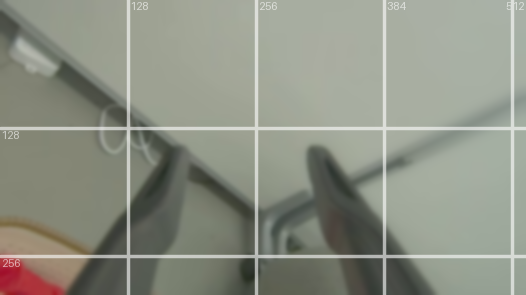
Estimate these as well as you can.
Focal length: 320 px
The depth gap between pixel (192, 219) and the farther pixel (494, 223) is 0.182 m.
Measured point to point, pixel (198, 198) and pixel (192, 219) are 0.070 m apart.
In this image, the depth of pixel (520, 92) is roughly 0.700 m.
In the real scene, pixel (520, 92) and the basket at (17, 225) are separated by 0.946 m, point to point.
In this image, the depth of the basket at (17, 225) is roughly 0.356 m.
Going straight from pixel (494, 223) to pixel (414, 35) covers 0.735 m.
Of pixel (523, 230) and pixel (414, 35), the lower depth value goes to pixel (414, 35).
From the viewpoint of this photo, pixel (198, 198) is 0.870 m away.
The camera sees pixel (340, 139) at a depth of 0.783 m.
